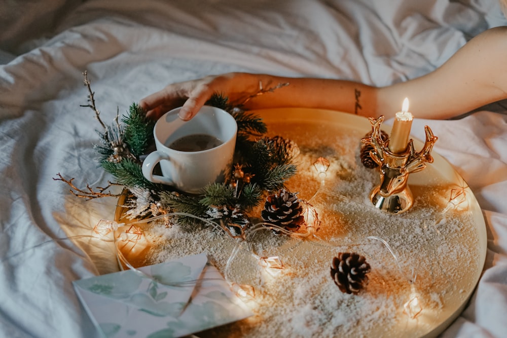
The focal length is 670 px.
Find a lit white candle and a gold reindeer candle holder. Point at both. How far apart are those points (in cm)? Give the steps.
Lit white candle: pixel (401, 129), depth: about 71.3 cm
Gold reindeer candle holder: pixel (396, 169), depth: about 73.9 cm
Gap in the image plane: about 4.2 cm
Depth gap = 73.9 - 71.3 = 2.6 cm
Distance = sqrt(gap in the image plane^2 + depth gap^2) = sqrt(4.2^2 + 2.6^2) = 4.9 cm
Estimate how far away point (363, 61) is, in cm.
101.4
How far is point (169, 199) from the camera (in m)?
0.725
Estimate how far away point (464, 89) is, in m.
0.864
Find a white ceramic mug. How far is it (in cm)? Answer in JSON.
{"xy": [193, 159], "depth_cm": 71.2}
